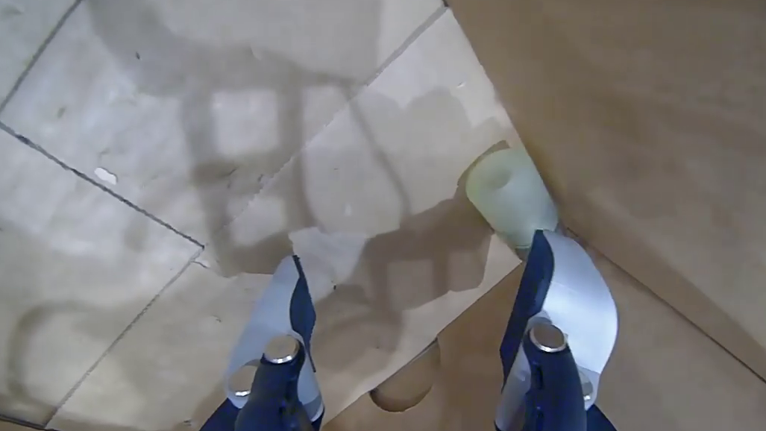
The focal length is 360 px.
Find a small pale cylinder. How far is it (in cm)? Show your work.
Pixel: (504, 190)
Edge pixels: (486, 219), (541, 178)
Size in pixels = sqrt((541 - 486)^2 + (219 - 178)^2) = 69 px
Actual size ≈ 2.5 cm
Depth = focal length * actual size / size in pixels = 360 * 2.5 / 69 = 13.0 cm
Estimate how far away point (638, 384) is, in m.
0.120
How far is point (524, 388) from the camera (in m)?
0.083
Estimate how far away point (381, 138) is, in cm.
11.9
